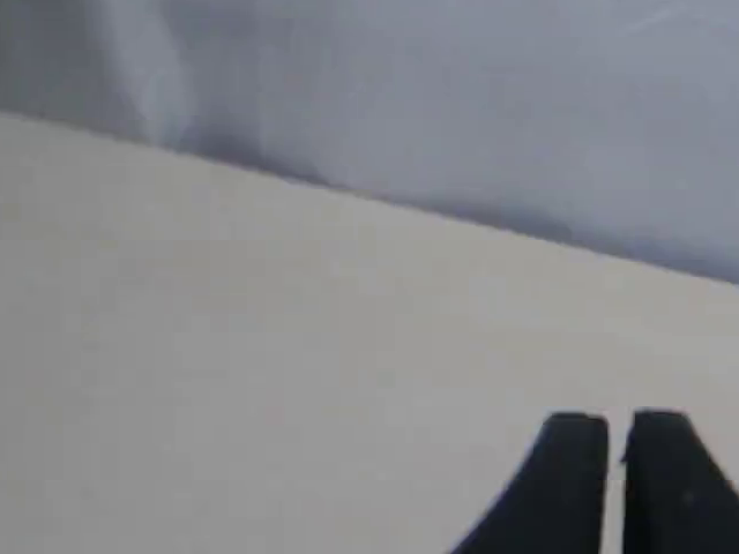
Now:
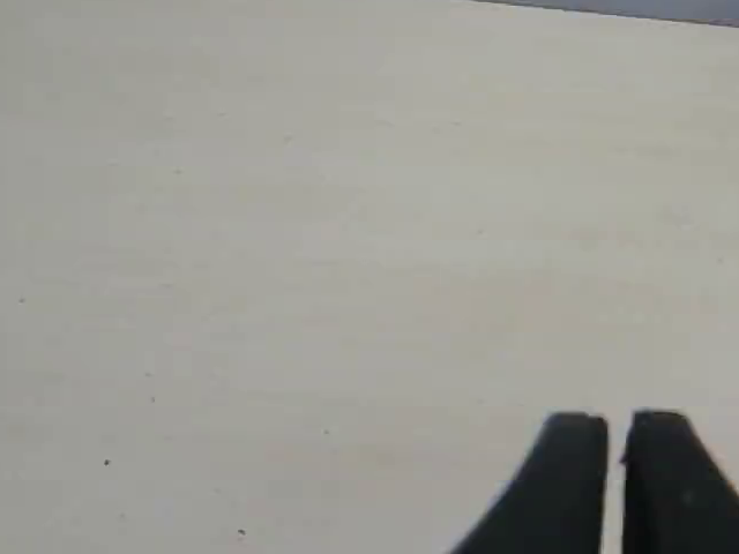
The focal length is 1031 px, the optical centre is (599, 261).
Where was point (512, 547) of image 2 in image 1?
on the gripper
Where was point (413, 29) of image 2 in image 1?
out of view
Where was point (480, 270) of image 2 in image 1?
out of view
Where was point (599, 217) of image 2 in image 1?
out of view
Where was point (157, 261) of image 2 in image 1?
out of view
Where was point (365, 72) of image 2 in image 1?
[719, 376]
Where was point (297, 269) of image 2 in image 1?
out of view
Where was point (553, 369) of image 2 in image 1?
out of view
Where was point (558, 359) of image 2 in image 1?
out of view
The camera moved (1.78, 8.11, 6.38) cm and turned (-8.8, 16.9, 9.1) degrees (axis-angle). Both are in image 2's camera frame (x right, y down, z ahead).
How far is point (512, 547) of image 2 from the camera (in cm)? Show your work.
Same point in image 1: it moves with the camera, so can't triangulate
Estimated depth ~ 8.4 cm
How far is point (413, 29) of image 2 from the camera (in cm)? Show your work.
Same point in image 1: out of view, so can't triangulate
Estimated depth ~ 63.8 cm
